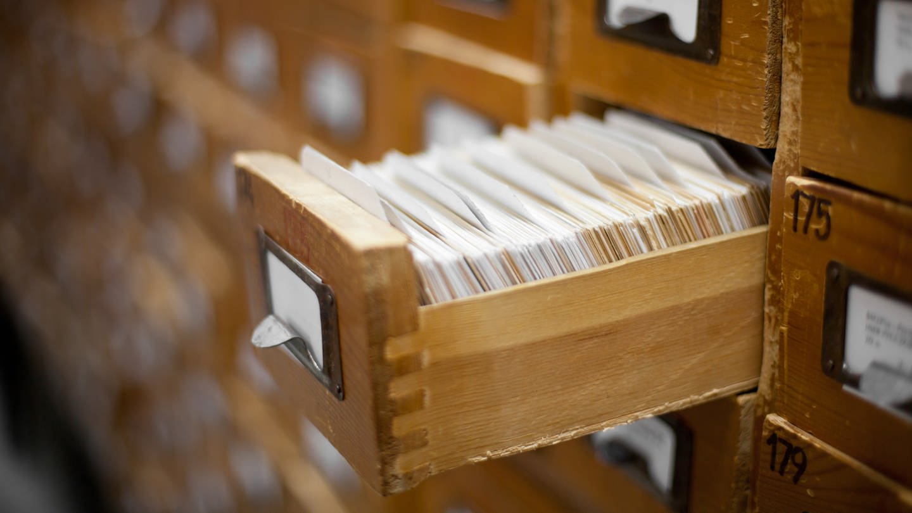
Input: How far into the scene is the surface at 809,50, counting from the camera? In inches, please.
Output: 24.0 inches
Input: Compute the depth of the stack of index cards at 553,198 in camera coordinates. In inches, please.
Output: 25.6 inches
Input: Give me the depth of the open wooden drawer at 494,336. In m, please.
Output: 0.602 meters
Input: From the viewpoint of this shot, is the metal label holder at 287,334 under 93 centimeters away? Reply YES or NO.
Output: YES
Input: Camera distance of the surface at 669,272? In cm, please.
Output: 63.0 centimeters
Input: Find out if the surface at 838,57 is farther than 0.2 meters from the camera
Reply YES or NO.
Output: YES
